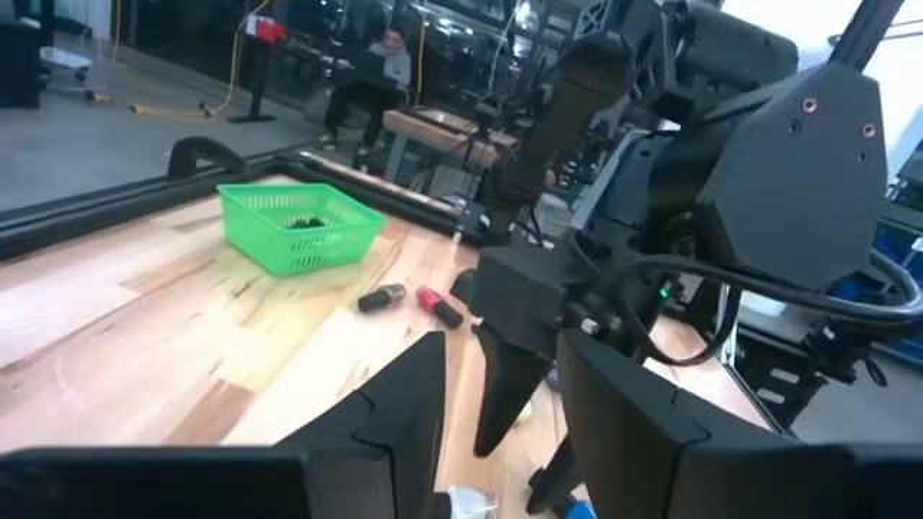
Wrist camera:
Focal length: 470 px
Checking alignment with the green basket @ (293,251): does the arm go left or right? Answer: Left
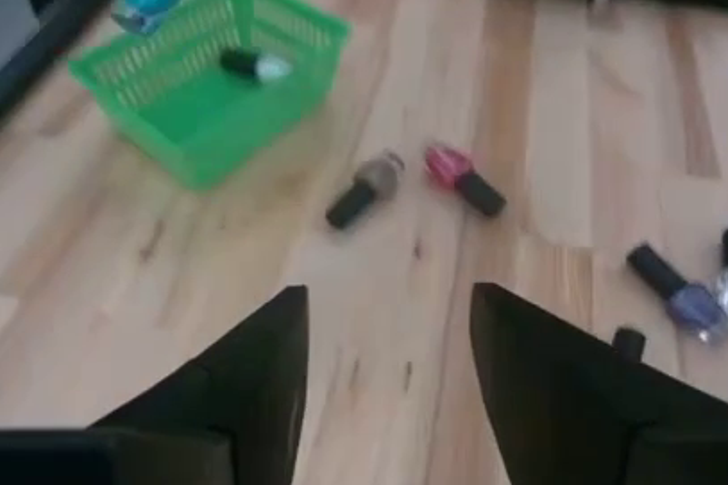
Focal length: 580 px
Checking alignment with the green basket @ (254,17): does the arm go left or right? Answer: Left
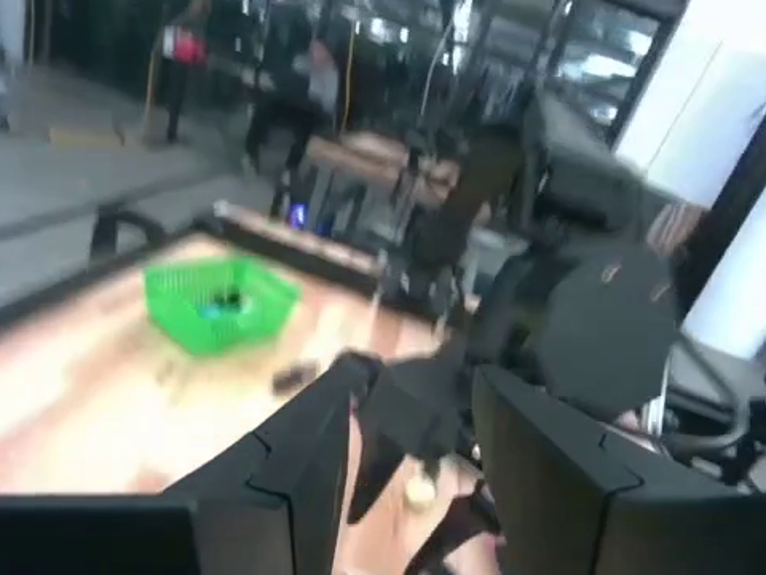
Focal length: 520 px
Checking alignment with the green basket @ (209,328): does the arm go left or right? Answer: Left
